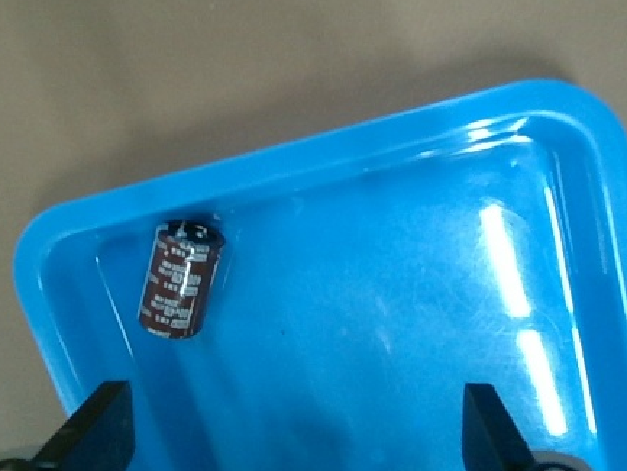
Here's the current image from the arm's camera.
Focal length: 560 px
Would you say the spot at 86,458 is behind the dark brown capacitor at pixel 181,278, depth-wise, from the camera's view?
nope
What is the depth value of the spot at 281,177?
~22.4 cm
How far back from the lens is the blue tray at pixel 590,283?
~23.7 cm
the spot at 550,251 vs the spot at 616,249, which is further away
the spot at 550,251
